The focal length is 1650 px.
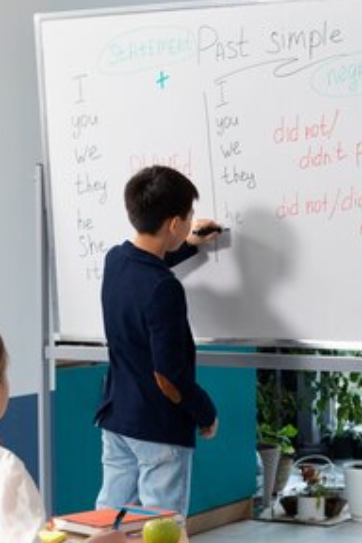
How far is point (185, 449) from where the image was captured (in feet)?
15.1

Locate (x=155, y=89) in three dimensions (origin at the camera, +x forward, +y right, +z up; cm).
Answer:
(491, -7, 53)

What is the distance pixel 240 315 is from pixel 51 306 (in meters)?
0.78

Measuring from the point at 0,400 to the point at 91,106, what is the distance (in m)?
2.23

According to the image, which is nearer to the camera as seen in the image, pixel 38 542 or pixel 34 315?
pixel 38 542

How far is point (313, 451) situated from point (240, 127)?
4265mm

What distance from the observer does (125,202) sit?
463 centimetres

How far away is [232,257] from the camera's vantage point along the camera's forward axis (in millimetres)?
4770

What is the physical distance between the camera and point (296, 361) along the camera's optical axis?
4655 millimetres

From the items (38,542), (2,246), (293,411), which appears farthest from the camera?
(293,411)

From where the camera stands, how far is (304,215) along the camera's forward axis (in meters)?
4.61

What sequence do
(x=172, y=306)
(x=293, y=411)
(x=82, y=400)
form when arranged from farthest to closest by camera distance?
(x=293, y=411)
(x=82, y=400)
(x=172, y=306)

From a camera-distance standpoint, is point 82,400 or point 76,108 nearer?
point 76,108

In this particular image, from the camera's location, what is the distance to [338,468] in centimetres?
875

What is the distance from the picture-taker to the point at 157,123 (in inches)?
193

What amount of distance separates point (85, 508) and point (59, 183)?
1851 mm

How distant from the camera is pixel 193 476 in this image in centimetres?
709

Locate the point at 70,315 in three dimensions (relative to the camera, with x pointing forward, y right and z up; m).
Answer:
(5.16, -0.34, -0.14)

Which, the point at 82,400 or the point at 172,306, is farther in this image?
the point at 82,400

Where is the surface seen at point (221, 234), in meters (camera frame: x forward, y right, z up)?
(4.78, 0.12, 0.11)

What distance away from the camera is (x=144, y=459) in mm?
4583

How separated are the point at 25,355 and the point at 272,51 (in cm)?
145

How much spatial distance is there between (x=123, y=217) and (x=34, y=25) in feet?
2.27
